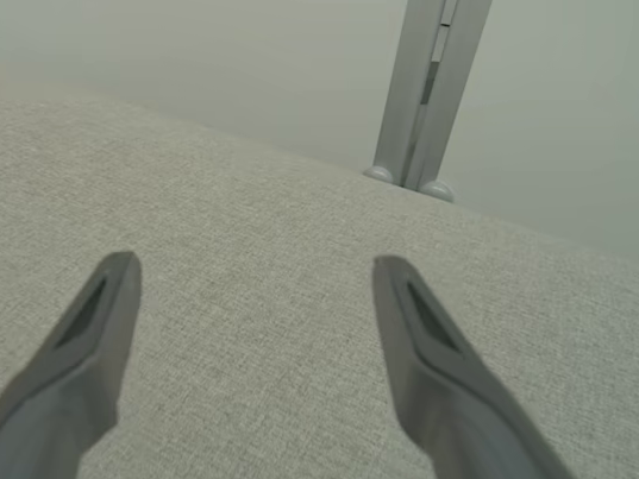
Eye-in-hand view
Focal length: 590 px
How far from the point at [381, 452] is the point at [424, 46]? In centimetres, please.
=> 51.2 centimeters
Give an estimate of the distance between the point at [540, 314] and the point at [66, 172]. In centimetres, please.
=> 27.0 centimeters
How distant is the point at [518, 360] from the point at [92, 423]? In centimetres, please.
=> 22.1 centimeters
camera distance: the point at [381, 452] less than the point at [66, 172]? Return a boolean.
=> true
Depth of the point at [358, 429] from the viewer? In centimetres, please.
=> 22.0 centimeters
the depth at the point at [92, 423]? In centimetres, please.
=> 7.9 centimeters
camera to the point at [540, 314] longer than camera to the point at [424, 46]? Return a boolean.
=> false
